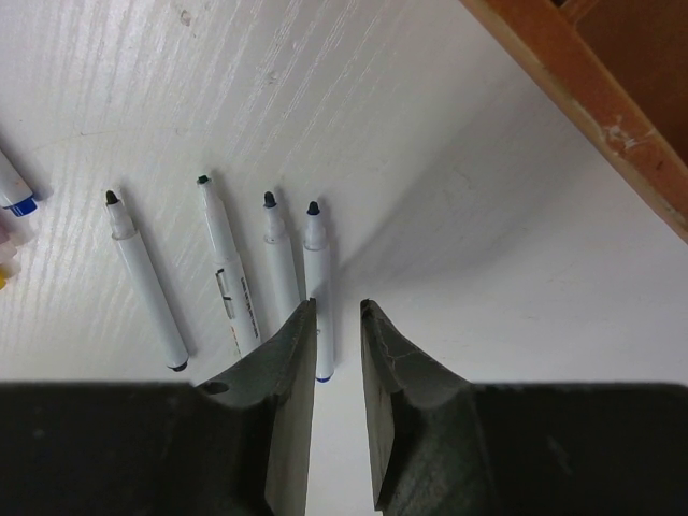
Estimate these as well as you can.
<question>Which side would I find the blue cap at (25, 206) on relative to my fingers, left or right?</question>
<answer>left</answer>
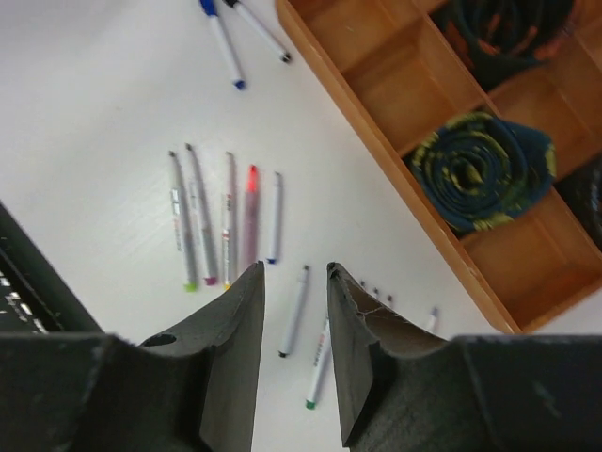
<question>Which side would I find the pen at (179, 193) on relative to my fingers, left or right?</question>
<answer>left</answer>
